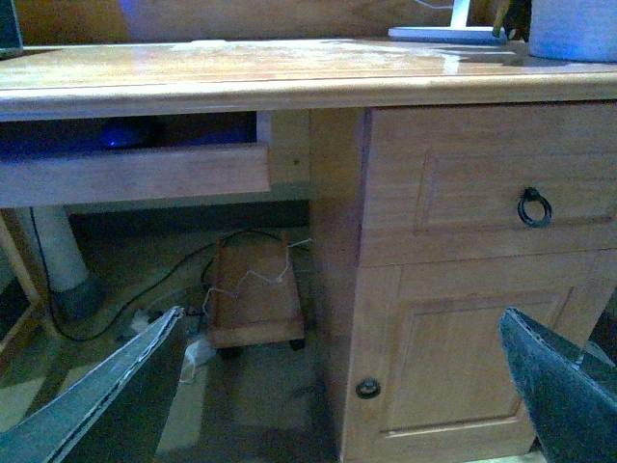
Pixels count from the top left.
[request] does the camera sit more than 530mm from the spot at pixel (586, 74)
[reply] no
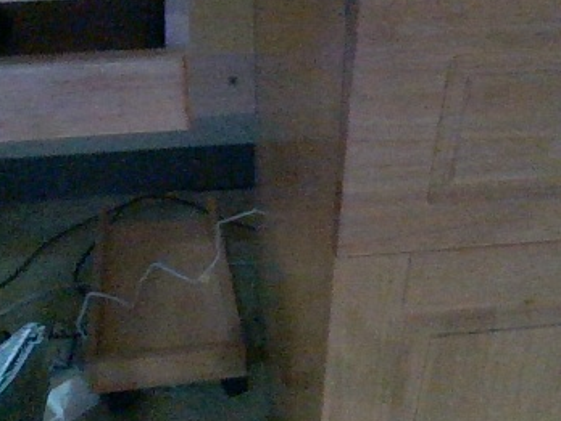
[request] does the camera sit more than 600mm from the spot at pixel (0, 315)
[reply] yes
